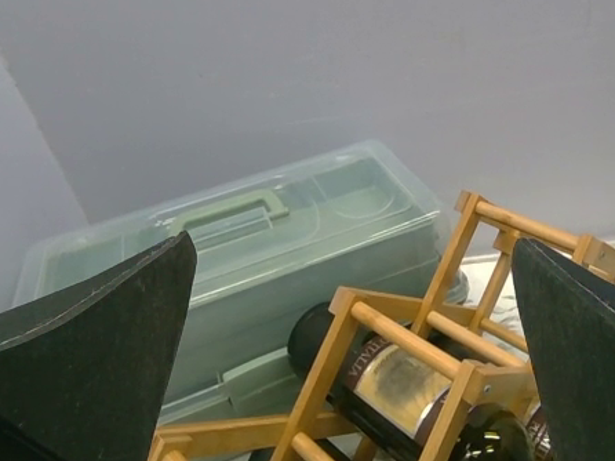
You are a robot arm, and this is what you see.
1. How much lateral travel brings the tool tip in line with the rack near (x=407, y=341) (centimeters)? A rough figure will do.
3 right
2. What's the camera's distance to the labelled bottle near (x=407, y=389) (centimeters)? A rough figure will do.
38
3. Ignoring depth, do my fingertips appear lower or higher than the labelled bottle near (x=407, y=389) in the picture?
higher
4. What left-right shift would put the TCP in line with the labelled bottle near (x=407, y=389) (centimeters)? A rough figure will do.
3 right
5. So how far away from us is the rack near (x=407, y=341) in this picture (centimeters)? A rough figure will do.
36
